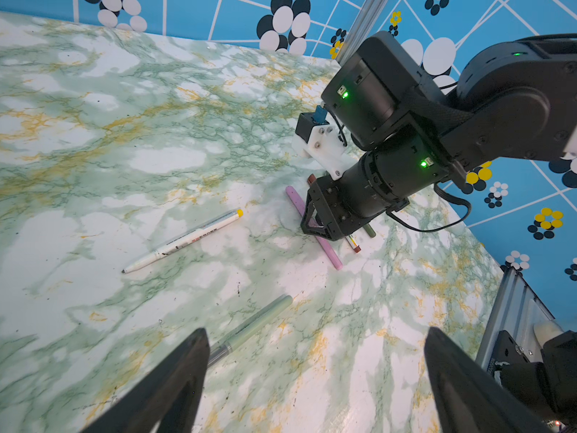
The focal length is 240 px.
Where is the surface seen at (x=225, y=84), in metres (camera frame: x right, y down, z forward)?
(-0.109, -0.219, 0.430)

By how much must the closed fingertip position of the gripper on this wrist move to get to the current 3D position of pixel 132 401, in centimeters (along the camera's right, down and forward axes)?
(-4.9, -0.2, -3.0)

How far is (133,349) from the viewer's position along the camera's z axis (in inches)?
8.73

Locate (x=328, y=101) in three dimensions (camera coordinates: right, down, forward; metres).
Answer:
(0.035, -0.092, 0.199)

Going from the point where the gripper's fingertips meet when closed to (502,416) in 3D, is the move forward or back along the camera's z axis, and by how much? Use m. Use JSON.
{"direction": "back", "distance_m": 0.041}

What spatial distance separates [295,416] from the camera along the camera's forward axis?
9.53 inches

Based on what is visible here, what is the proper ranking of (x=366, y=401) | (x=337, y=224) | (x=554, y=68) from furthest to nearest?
(x=366, y=401)
(x=337, y=224)
(x=554, y=68)

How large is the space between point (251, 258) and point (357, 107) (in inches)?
7.76

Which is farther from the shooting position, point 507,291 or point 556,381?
point 507,291

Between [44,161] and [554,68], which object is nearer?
[554,68]

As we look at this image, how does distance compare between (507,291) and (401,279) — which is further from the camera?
(507,291)

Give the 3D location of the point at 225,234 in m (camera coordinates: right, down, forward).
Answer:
(-0.073, 0.018, 0.301)

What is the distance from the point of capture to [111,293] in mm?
234

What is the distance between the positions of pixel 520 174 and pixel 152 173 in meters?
0.697

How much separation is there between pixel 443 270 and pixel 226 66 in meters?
0.544

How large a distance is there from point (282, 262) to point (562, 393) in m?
0.373

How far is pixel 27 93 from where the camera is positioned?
288 mm

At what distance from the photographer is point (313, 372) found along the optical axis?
266 mm

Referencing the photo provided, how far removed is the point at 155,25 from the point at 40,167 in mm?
328

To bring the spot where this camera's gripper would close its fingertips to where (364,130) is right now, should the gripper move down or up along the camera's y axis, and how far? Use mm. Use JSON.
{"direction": "up", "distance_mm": 113}

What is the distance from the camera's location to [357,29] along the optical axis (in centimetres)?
67.7

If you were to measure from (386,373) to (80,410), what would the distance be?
0.292 m

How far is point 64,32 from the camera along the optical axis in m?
0.344

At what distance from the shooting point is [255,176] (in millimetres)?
361

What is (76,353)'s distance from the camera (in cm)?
20.9

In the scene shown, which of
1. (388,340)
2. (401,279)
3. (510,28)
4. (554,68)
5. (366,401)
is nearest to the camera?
(554,68)

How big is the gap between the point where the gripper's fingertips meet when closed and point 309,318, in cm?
20.7
